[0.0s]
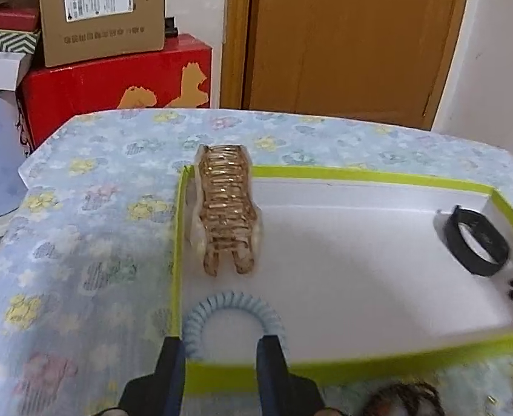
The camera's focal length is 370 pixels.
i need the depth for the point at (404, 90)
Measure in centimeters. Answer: 123.6
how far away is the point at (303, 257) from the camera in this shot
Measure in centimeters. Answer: 24.0
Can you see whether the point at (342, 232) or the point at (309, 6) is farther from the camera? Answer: point at (309, 6)
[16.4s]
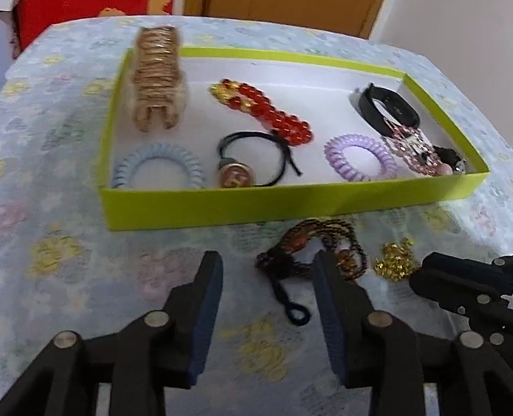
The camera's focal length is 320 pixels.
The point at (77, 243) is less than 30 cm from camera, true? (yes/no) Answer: yes
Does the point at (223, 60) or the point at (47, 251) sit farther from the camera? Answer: point at (223, 60)
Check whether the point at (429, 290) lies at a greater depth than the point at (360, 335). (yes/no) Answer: yes
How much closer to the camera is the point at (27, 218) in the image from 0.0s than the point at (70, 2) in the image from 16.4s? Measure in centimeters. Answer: 25.0
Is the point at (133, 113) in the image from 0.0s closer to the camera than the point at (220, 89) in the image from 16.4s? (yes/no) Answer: no
